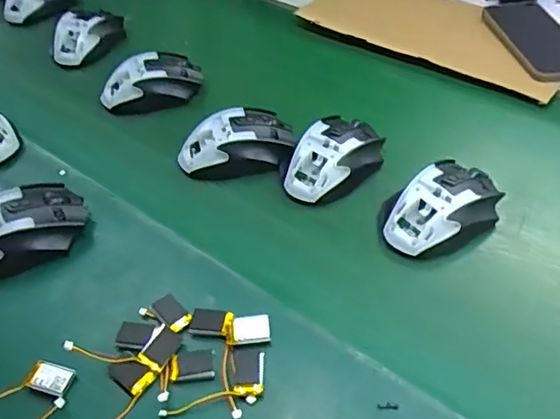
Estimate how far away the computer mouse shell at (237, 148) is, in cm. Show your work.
Endpoints: (177, 159), (297, 138)
Physical size ≈ 12.2 cm
Size in the image = √((297 - 177)² + (159 - 138)²) = 122 px
Focal length ≈ 550 px
Distance = focal length · physical size / size in the image = 550 · 12.2 / 122 = 55.0 cm
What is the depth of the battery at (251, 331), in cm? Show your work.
Endpoints: (226, 336), (270, 331)
Physical size ≈ 3.3 cm
Size in the image = √((270 - 226)² + (336 - 331)²) = 44 px
Distance = focal length · physical size / size in the image = 550 · 3.3 / 44 = 41.2 cm
